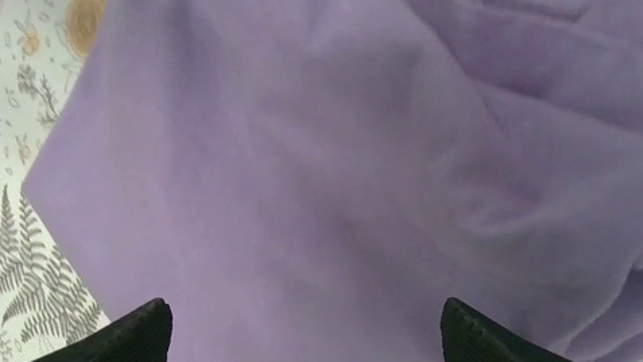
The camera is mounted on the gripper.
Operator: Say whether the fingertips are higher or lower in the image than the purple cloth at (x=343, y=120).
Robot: Lower
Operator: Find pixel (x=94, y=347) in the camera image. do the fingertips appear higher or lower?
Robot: Higher
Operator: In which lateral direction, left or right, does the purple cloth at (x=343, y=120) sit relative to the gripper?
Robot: Right
